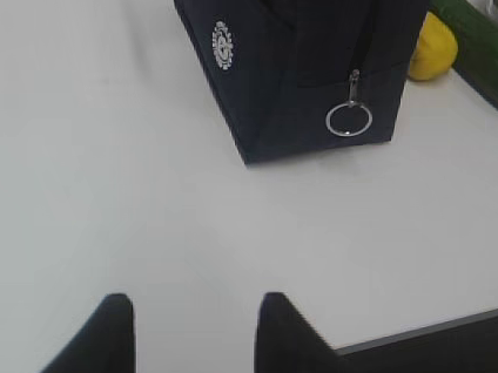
Operator: Does the end effector have to travel left to line up with the bag at x=302, y=36?
Robot: no
Operator: How far ahead of your fingertips is the bag at x=302, y=36, counting only the way the gripper faces (cm)?
Robot: 17.3cm
Operator: Homework: in the wrist camera image, how far above or below the gripper axis is the bag at x=302, y=36 (cm)?
Robot: up 4.0cm
